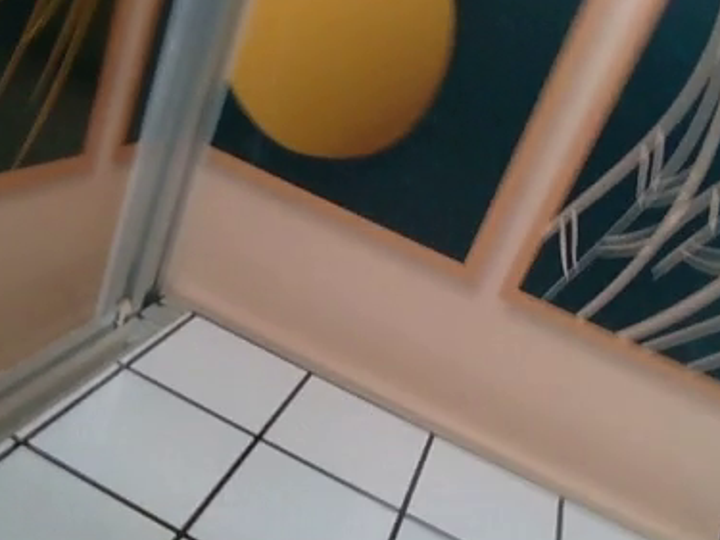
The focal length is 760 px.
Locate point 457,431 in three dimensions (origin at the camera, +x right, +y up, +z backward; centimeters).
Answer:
(7.3, -12.1, -57.2)

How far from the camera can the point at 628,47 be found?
19.20 inches

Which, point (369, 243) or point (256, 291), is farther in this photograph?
point (256, 291)

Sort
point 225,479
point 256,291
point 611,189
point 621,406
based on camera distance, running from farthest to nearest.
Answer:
point 256,291 > point 621,406 > point 611,189 > point 225,479

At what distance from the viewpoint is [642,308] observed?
1.743ft

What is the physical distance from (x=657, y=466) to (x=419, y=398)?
0.179m

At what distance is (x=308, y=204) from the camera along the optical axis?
1.895 feet

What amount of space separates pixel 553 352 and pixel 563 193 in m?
0.117

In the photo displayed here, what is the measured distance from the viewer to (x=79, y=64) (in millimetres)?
449

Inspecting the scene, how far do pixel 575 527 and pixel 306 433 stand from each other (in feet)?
0.635

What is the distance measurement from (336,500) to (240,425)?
7.9 centimetres

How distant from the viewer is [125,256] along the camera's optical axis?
1.935 feet

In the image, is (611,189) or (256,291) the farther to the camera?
(256,291)

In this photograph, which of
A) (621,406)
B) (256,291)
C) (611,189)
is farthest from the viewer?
(256,291)

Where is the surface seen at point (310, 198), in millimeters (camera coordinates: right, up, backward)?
(-38, 54, -576)

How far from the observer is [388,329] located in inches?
23.10

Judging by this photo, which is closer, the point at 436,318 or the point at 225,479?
the point at 225,479

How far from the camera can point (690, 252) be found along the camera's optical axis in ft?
1.682

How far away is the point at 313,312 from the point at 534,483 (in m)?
0.208

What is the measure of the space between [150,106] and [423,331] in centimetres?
26.1

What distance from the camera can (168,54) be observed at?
0.529 meters

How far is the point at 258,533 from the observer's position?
406mm

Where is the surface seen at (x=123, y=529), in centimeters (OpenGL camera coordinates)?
(-11.8, -12.9, -37.5)
